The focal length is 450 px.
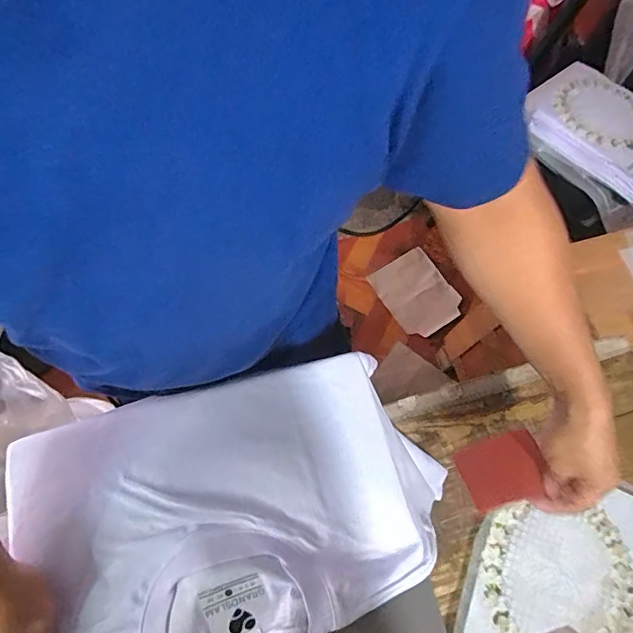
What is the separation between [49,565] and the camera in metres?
0.421

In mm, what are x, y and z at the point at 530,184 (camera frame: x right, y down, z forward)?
(166, -102, 347)

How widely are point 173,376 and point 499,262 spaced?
0.993 feet

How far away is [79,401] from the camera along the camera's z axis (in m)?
1.212

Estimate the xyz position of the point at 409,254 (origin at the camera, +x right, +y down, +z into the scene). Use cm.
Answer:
(30.8, -20.6, 148.1)

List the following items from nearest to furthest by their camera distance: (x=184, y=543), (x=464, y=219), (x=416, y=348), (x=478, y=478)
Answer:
1. (x=464, y=219)
2. (x=184, y=543)
3. (x=478, y=478)
4. (x=416, y=348)

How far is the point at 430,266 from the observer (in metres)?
1.472

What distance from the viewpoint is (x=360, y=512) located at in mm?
450

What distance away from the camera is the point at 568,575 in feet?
1.778

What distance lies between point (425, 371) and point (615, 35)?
3.150 ft

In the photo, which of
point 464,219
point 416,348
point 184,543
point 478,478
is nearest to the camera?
point 464,219

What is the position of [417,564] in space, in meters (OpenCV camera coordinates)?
(0.097, 0.239, 0.432)

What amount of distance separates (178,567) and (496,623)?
376 millimetres

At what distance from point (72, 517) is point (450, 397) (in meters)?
0.471

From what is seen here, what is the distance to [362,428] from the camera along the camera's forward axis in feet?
1.580

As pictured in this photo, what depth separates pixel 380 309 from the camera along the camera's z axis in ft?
4.623

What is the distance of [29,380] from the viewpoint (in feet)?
3.165

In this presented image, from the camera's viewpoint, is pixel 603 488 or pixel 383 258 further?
pixel 383 258

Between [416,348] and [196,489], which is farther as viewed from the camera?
[416,348]

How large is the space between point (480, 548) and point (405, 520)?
0.175 metres

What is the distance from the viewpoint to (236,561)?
42.3cm

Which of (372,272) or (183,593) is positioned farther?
(372,272)

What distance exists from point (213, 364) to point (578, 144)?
930mm
